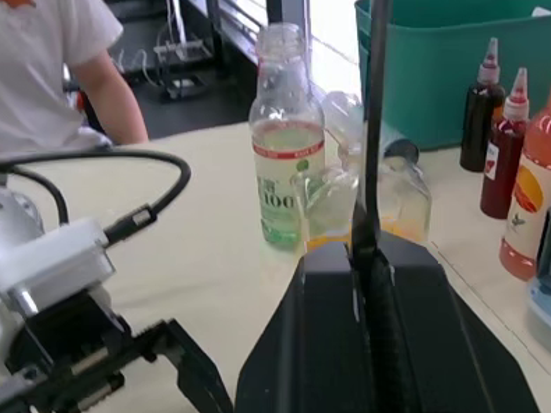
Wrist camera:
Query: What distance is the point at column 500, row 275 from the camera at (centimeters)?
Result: ~45.6 cm.
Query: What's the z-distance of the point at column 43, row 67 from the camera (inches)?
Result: ~36.3 in.
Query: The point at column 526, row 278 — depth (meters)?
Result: ~0.437 m.
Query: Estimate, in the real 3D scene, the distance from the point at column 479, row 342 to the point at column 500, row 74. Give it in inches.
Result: ~23.0 in.
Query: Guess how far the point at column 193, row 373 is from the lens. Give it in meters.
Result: ~0.279 m.
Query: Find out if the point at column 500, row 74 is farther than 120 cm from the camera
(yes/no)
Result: No.
